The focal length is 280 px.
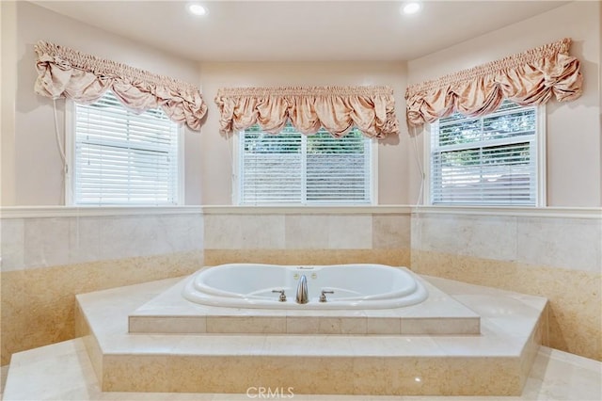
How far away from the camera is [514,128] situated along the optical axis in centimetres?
224

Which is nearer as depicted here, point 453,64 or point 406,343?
point 406,343

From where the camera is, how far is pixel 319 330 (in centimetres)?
157

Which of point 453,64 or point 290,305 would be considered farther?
point 453,64

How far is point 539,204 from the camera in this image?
2.12 meters

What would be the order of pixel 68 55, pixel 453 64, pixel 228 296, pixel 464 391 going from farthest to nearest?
pixel 453 64, pixel 68 55, pixel 228 296, pixel 464 391

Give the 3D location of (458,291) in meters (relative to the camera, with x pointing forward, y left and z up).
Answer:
(2.18, -1.24, -0.71)

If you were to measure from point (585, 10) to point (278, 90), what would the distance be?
2.34 metres

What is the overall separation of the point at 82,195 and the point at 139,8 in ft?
4.80

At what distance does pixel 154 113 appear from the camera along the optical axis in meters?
2.55

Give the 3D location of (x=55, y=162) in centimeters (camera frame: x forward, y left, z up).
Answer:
(204, 180, 28)

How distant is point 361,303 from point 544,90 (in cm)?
202

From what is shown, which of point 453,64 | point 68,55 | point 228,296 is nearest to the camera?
point 228,296

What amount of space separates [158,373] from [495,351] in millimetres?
1661

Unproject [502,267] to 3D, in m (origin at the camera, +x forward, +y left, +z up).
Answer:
(2.21, -1.60, -0.53)

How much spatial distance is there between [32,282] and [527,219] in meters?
3.58

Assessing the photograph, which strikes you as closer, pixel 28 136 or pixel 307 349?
pixel 307 349

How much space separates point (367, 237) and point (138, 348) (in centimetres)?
199

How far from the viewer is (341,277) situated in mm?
2484

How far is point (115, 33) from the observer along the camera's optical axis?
7.59 feet

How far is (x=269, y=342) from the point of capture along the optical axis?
1.49 m

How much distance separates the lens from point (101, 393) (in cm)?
132

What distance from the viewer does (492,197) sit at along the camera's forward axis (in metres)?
2.34
